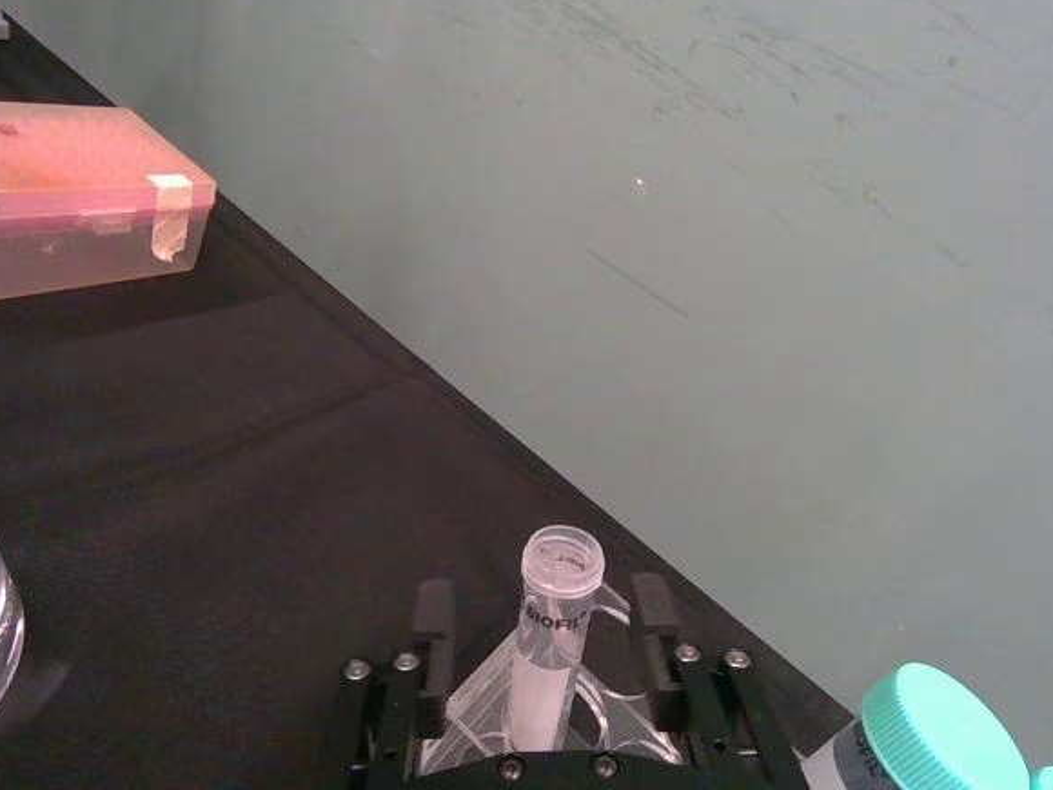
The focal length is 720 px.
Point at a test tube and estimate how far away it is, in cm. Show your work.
Position in the image: (563, 563)
Edges: (515, 635), (582, 642)
Size in the image = √((582 − 515)² + (642 − 635)²) = 67 px
True size ≈ 1.6 cm
Depth = focal length × true size / size in the image = 720 × 1.6 / 67 = 17.2 cm
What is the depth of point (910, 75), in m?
0.55
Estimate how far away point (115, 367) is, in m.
0.32
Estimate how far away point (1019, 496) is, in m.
0.59
